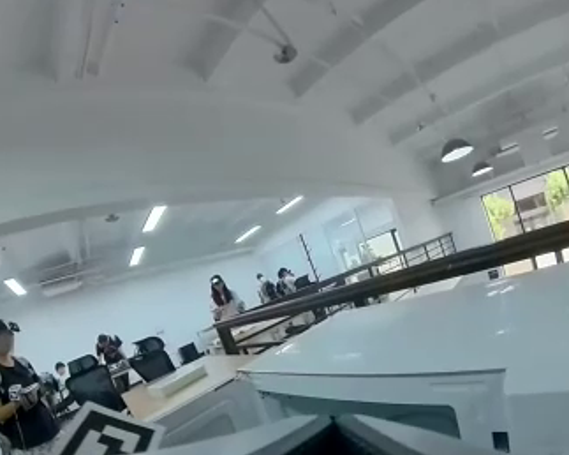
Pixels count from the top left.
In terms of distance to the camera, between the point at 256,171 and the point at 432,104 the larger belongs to the point at 432,104.
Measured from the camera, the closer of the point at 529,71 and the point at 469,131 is the point at 529,71.
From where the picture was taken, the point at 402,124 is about 5.12m away.
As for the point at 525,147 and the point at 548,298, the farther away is the point at 525,147.
